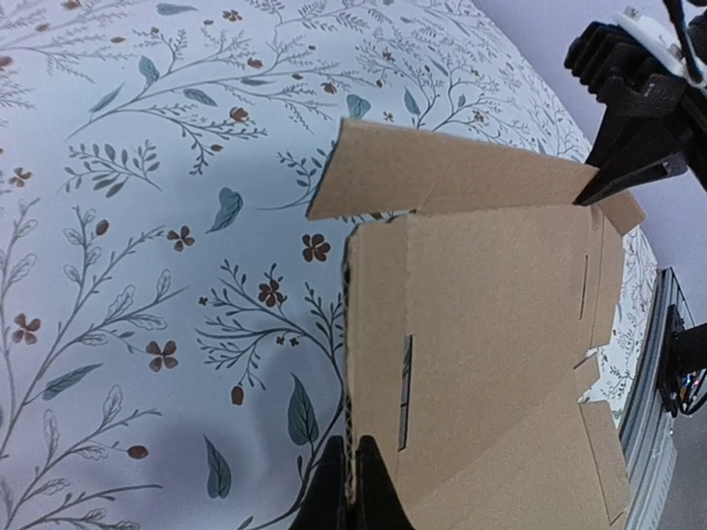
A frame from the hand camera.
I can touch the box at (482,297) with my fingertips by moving 2.1 in to the right, 0.4 in up and 2.6 in forward.
